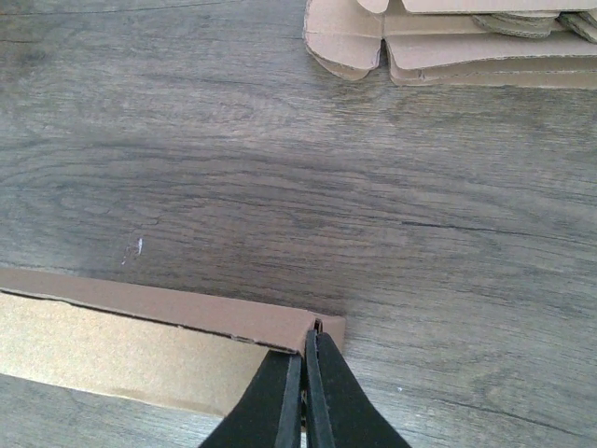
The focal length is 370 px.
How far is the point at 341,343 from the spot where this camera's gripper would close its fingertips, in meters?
0.134

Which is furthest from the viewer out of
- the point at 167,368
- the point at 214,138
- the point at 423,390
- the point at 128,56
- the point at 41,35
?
the point at 41,35

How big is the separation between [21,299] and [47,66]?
315 millimetres

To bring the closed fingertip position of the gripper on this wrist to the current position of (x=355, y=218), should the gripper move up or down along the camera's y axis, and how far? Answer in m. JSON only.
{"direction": "up", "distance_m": 0.038}

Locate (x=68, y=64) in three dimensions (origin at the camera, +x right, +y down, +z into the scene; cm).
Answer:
(-20.9, -14.6, 33.0)

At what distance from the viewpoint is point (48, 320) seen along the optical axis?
0.108 m

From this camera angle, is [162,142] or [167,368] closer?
[167,368]

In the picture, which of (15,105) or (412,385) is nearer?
(412,385)

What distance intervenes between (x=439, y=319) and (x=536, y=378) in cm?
5.9

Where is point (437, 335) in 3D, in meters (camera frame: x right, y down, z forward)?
(0.085, 0.067, 0.217)

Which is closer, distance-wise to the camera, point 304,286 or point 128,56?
point 304,286

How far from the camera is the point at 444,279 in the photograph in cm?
22.4

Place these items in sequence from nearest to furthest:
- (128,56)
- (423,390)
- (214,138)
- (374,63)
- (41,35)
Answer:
(423,390)
(374,63)
(214,138)
(128,56)
(41,35)

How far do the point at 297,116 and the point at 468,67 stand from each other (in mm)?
118

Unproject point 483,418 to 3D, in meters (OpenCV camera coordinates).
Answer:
(0.105, 0.109, 0.202)

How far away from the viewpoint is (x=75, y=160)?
0.301 m

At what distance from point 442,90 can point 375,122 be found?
0.172 ft

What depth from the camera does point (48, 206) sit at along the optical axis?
0.295m

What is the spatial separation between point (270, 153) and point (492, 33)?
0.575 feet

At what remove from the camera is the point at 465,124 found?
0.246 m

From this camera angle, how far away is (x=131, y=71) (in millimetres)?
314

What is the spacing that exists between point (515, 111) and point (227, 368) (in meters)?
0.250

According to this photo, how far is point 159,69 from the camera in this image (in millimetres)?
309

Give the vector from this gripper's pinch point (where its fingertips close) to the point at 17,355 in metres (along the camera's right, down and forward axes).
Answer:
(-0.087, 0.006, 0.015)

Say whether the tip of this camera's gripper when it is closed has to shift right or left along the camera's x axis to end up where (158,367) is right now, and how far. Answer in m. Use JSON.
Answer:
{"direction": "left", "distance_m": 0.038}

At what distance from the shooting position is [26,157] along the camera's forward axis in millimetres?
312

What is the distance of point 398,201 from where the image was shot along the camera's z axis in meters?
0.242
